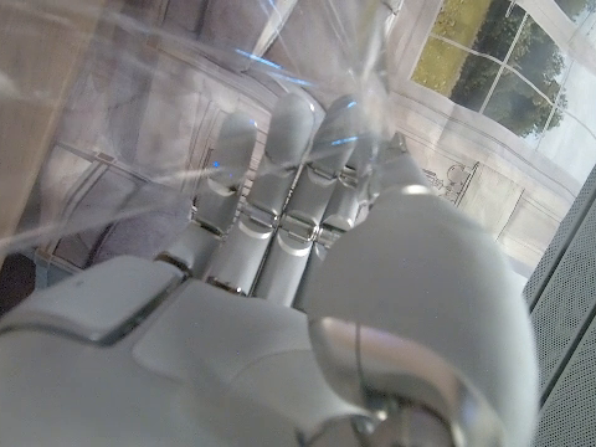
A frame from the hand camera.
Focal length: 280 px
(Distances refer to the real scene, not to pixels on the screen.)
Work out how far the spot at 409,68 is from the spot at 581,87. distance from the spot at 409,68 to the spot at 581,87 is roughly 314 mm
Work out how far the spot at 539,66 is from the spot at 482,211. distance from the spot at 539,66 to the spot at 482,211 is roughly 235 mm
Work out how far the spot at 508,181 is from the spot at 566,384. distance from the spot at 508,181 to the spot at 566,384 is roughly 947 mm
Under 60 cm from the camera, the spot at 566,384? no
